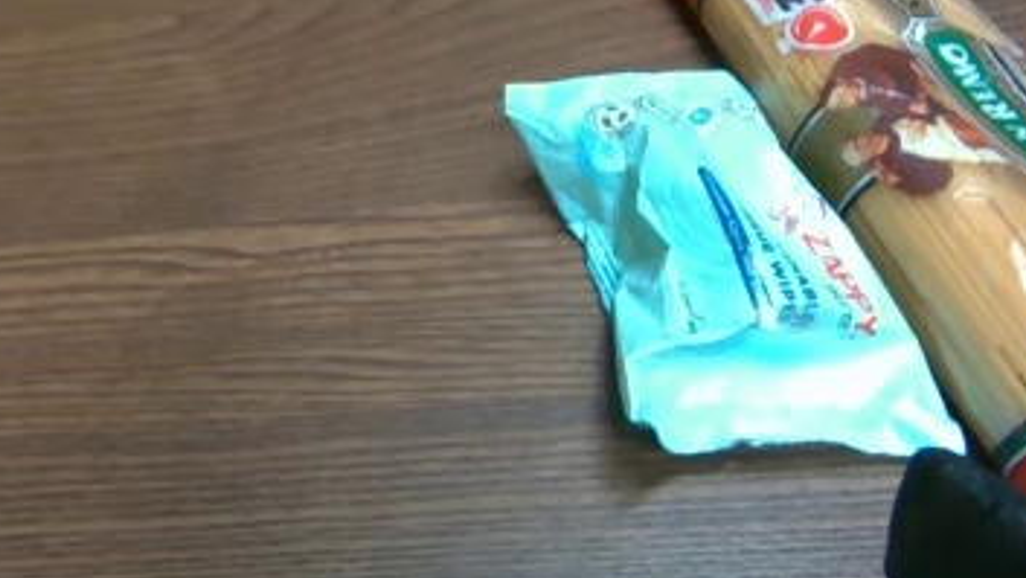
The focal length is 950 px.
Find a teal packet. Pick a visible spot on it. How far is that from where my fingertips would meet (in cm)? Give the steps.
Where the fingertips would meet: at (366, 503), depth ≈ 9.5 cm
Teal packet: at (768, 349), depth ≈ 23.4 cm
Forward = object depth − fingertip depth = 23.4 − 9.5 = 13.9 cm
Right of the fingertips ≈ 9.9 cm
Down from the fingertips ≈ 1.1 cm
Total distance = √(forward² + right² + down²) = √(13.9² + 9.9² + 1.1²) = 17.1 cm
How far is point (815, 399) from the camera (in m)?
0.230
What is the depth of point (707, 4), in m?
0.341
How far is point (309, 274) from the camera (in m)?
0.294
